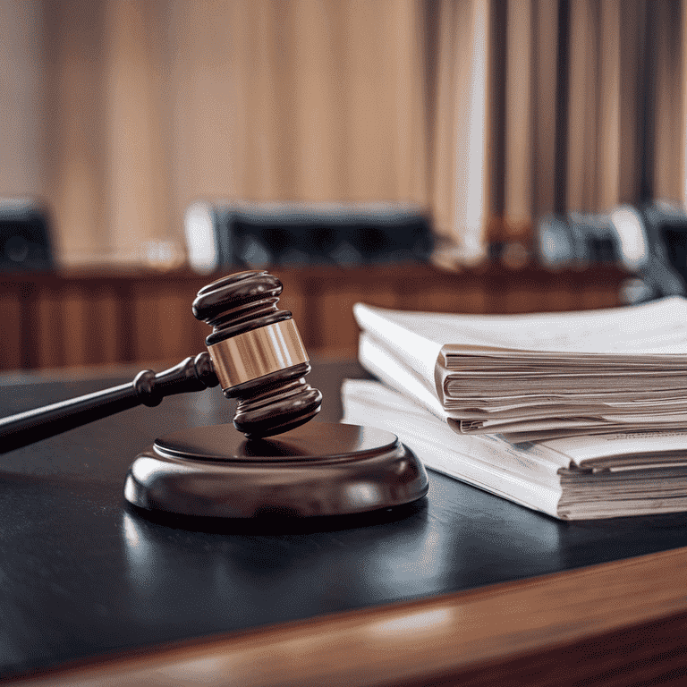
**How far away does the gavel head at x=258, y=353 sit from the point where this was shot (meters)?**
~0.64 meters

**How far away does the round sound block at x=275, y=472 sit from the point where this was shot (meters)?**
~0.61 meters

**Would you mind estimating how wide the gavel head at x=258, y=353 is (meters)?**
~0.04 meters

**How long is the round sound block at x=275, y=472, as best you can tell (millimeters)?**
~138 millimeters

